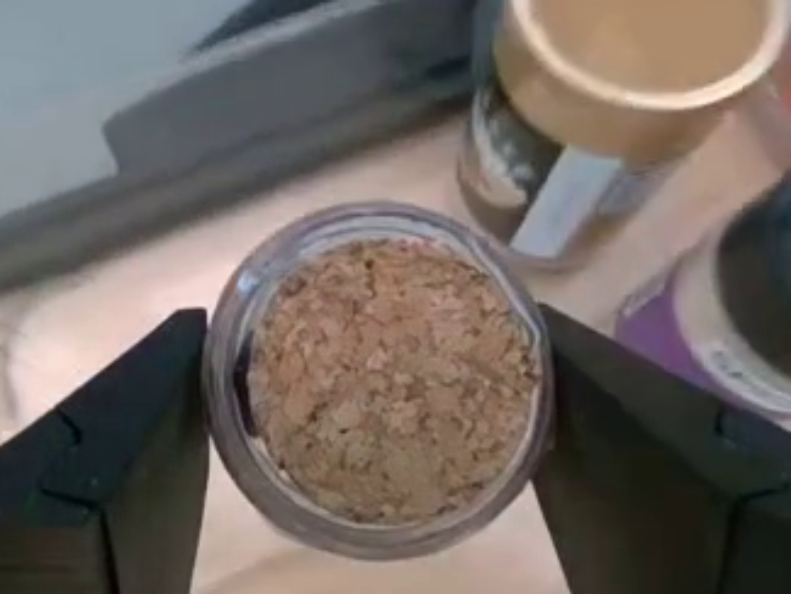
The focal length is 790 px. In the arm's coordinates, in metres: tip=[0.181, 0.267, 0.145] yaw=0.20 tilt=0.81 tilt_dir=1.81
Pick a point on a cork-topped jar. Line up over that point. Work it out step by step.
Cork-topped jar: at (388, 378)
Spot straight below the gripper: (354, 332)
Error right in the image ≈ 0.003 m
Error up in the image ≈ -0.012 m
Image right, in the arm's axes = (cos(yaw), sin(yaw)) = (cos(0.20), sin(0.20)) = (0.980, 0.199)
Image up, in the arm's axes = (-sin(yaw), cos(yaw)) = (-0.199, 0.980)
Move = error right · image right + error up · image up = 0.003 · (0.980, 0.199) + (-0.012) · (-0.199, 0.980) = (0.005, -0.011) m
New position = tip + move = (0.181, 0.267) + (0.005, -0.011) = (0.186, 0.256) m
Distance to move = √(0.005² + (-0.011)²) = 0.012 m
Lined up already (within 0.02 m)? 0.012 < 0.02, so yes
